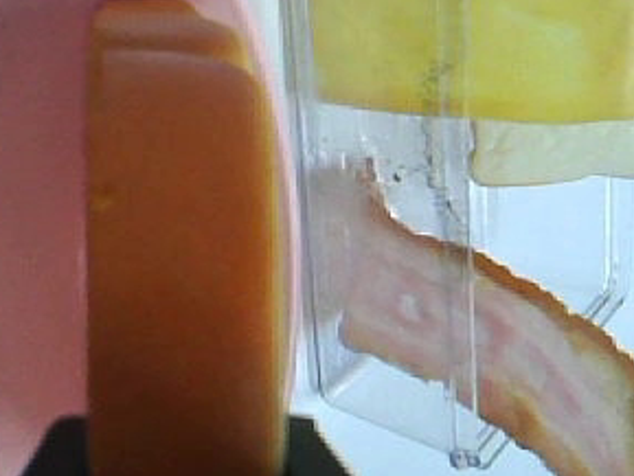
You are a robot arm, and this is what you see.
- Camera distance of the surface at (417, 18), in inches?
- 10.4 inches
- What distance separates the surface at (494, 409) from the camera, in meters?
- 0.287 meters
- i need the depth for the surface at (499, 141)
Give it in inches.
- 14.7 inches
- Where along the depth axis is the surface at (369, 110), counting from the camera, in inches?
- 11.1 inches
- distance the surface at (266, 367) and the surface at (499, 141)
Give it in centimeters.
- 28.4 centimeters
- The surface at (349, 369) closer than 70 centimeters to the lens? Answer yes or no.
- Yes
